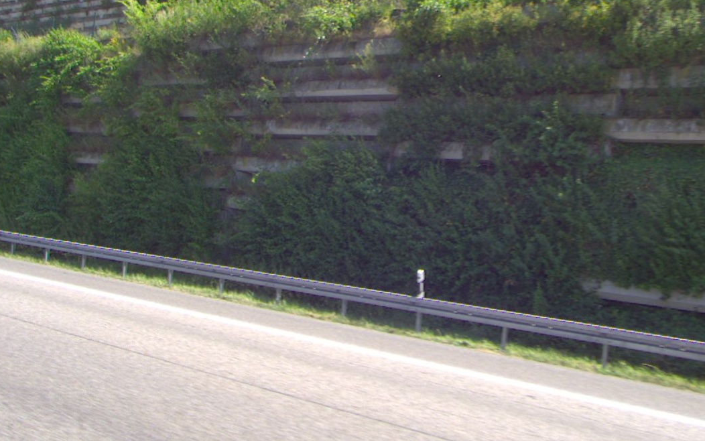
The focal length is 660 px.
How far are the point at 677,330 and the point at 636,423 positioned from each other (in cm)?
713

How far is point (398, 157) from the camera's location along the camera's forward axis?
753 inches

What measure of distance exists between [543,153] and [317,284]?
6.25 meters

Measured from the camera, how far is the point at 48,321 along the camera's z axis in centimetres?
980

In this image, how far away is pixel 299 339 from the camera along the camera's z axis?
11.0 meters

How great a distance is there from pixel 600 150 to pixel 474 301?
466 centimetres

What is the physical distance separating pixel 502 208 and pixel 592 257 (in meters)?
2.43

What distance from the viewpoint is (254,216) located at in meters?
20.1

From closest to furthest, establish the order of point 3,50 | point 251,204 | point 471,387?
point 471,387 < point 251,204 < point 3,50

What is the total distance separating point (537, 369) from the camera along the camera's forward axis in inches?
431

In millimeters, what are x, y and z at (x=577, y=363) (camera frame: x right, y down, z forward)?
(4229, 2590, 12124)

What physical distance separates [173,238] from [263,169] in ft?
12.7

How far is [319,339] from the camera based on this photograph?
1123 cm

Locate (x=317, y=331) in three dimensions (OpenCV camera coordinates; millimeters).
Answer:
(-655, 2017, 12402)

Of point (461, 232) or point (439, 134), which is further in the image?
point (439, 134)

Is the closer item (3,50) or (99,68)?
(99,68)

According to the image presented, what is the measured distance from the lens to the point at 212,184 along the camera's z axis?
22683 millimetres

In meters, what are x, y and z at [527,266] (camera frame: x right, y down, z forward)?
(4.07, 1.03, 15.21)

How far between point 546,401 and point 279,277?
37.9ft

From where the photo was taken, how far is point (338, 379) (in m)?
7.98

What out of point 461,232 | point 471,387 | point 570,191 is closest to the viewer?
point 471,387

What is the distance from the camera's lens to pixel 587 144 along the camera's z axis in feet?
52.4

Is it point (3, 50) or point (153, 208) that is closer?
point (153, 208)
